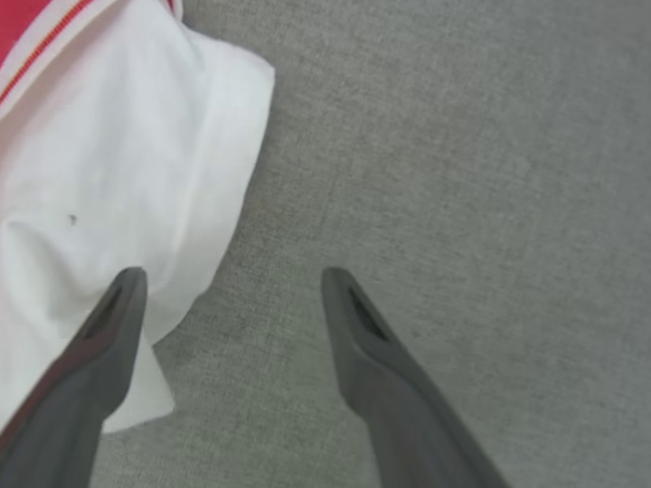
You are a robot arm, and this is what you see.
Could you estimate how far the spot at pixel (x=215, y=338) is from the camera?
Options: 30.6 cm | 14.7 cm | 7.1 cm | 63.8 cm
14.7 cm
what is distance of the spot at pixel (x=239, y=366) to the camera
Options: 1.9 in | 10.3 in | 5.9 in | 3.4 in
5.9 in
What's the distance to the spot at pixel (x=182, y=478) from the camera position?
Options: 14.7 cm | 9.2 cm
14.7 cm
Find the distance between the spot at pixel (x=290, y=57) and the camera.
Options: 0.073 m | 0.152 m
0.152 m
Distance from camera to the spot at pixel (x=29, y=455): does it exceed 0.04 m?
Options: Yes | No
Yes
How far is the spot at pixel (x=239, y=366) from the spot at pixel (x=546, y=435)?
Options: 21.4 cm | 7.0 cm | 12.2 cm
12.2 cm
